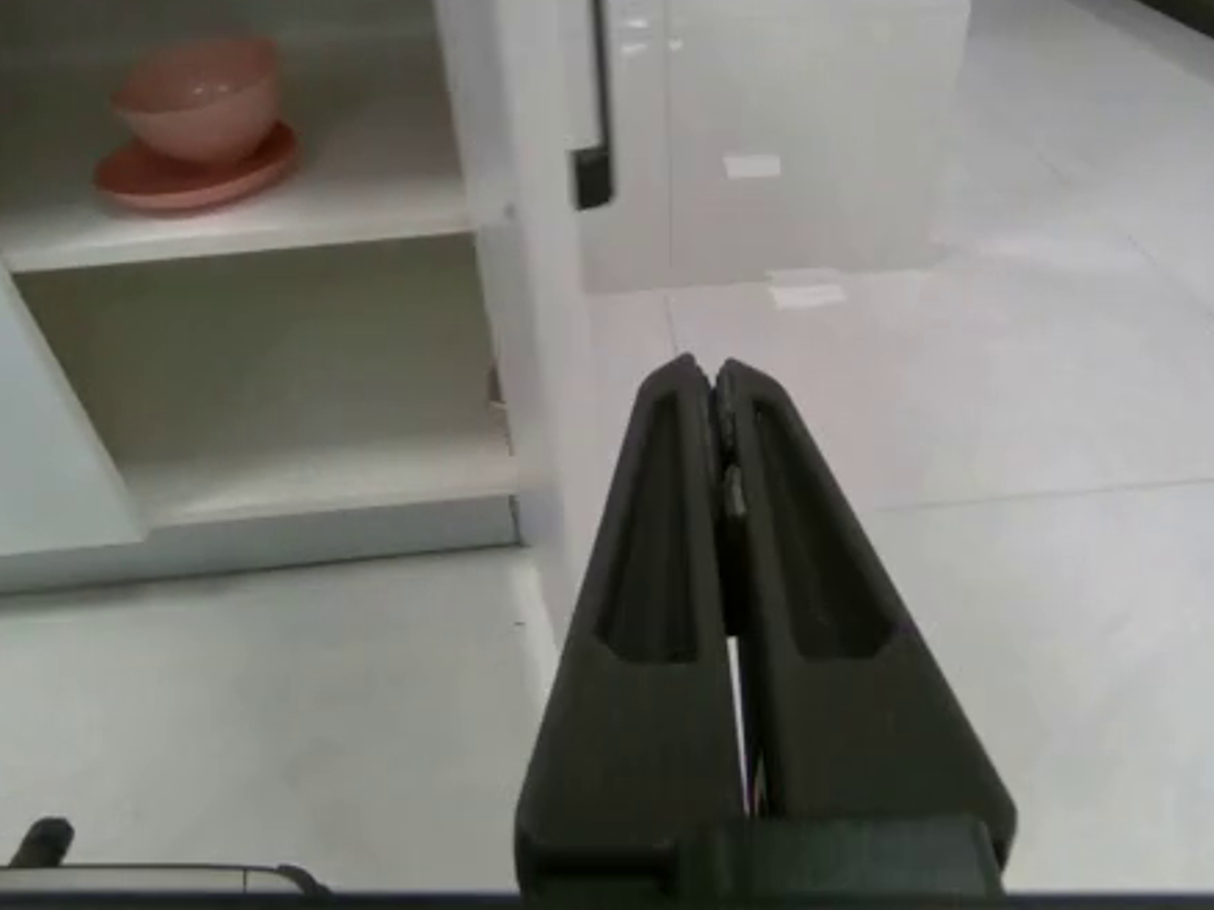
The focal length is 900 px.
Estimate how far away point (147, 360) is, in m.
1.036
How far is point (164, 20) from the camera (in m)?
1.051
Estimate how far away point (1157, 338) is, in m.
1.211
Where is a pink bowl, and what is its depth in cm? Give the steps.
Pixel: (219, 131)
Opposite edges: (114, 102), (277, 102)
Span in pixels = 277 − 114 = 163 px
True span ≈ 14.2 cm
Depth = focal length × true span ÷ span in pixels = 900 × 14.2 ÷ 163 = 78.4 cm
